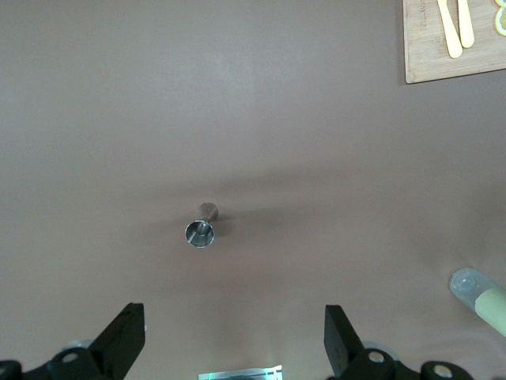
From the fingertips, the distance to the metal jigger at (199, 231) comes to 0.365 m.
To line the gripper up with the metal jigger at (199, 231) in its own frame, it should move 0.086 m to the left and 0.033 m down.
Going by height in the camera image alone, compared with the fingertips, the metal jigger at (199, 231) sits higher.
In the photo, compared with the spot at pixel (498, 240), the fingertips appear lower.
